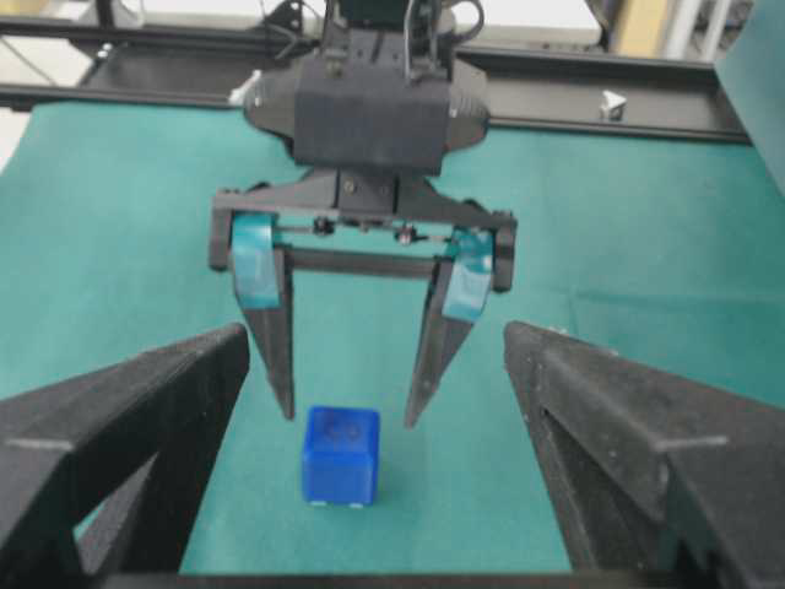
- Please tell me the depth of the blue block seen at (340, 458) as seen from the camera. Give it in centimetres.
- 40.7cm
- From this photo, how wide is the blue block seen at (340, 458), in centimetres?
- 3.9cm
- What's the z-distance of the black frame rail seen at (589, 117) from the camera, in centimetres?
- 77.6cm
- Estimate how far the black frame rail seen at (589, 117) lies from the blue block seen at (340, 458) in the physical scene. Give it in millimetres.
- 504mm
